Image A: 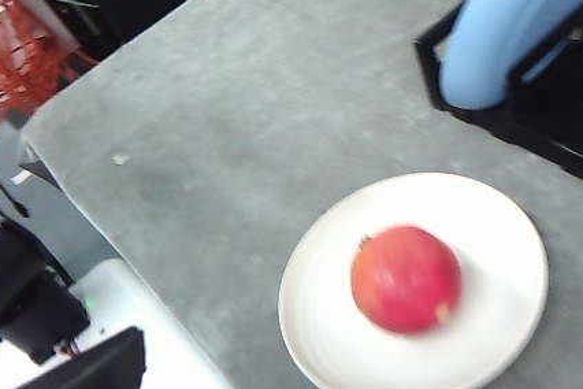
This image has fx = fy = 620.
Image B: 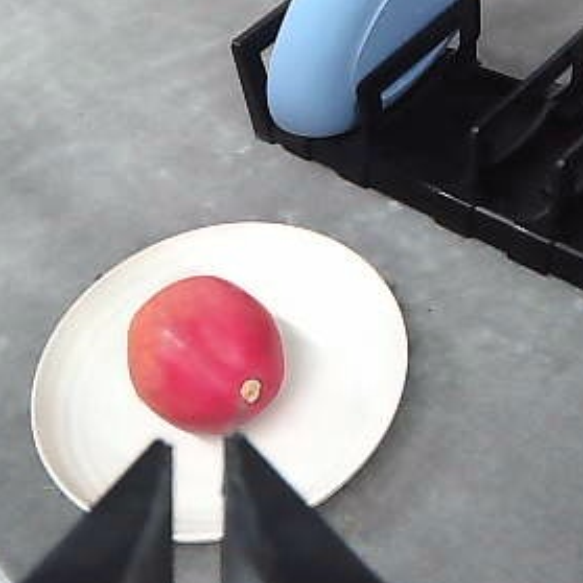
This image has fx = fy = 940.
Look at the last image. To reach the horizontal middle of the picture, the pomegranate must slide right.
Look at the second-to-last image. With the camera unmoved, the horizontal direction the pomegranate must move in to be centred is left.
